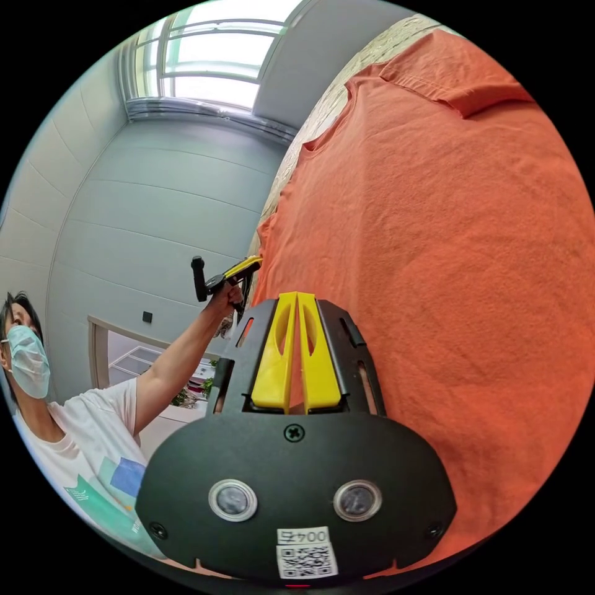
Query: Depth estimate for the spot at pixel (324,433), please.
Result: It's about 4.4 cm away.
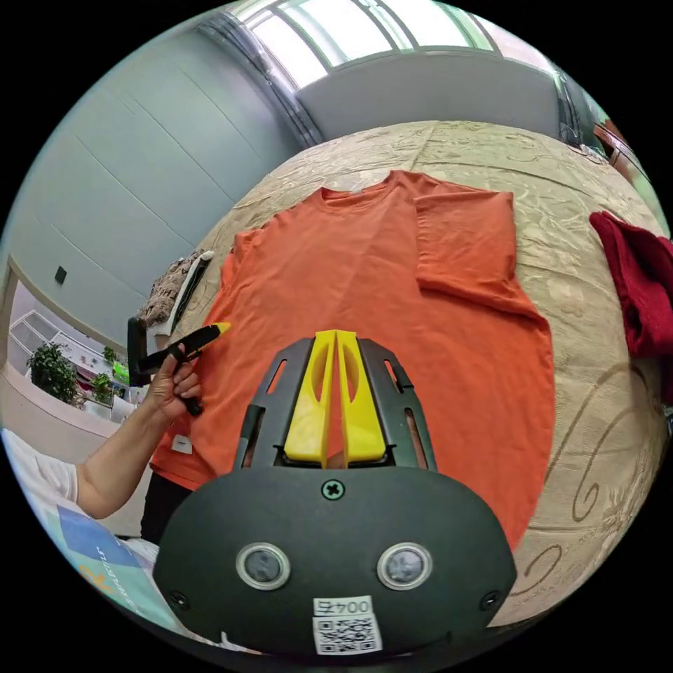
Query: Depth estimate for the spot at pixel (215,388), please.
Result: It's about 35.6 cm away.
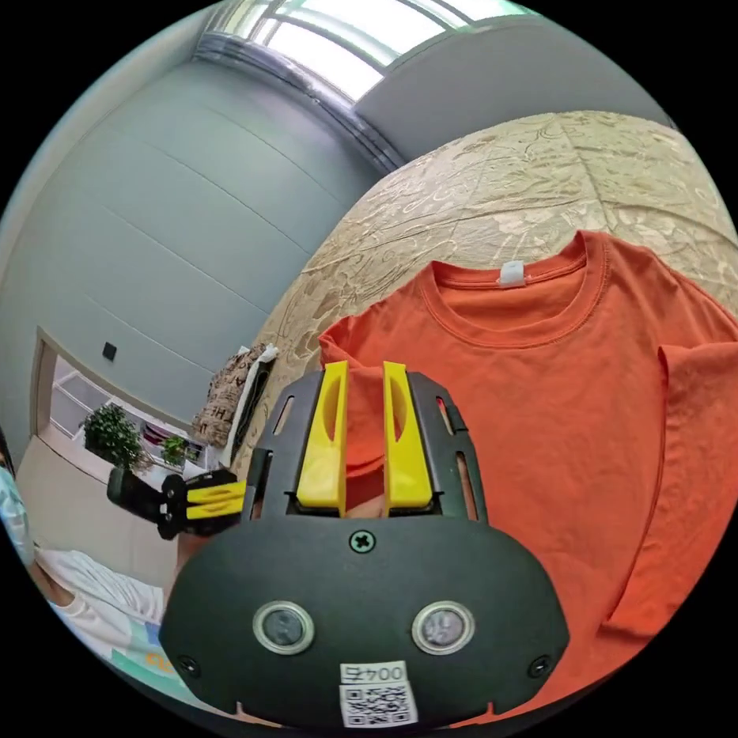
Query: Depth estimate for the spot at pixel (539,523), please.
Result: It's about 12.2 cm away.
